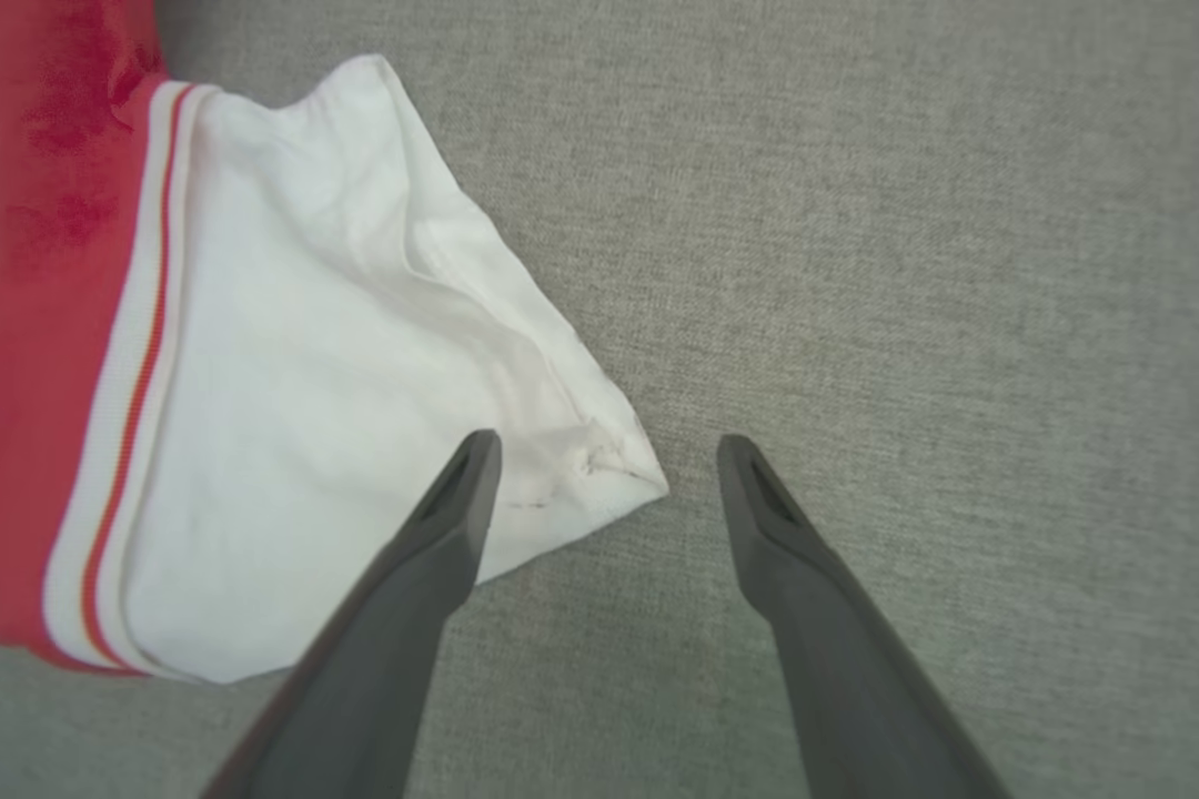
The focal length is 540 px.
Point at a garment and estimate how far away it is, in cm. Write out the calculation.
Position in the image: (220, 323)
Endpoints: (271, 111), (271, 668)
Span in pixels = 668 - 111 = 557 px
Physical span ~ 13.2 cm
Distance = focal length * physical span / span in pixels = 540 * 13.2 / 557 = 12.8 cm
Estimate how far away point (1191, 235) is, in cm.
11.1
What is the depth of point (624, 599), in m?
0.12
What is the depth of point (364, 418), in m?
0.12
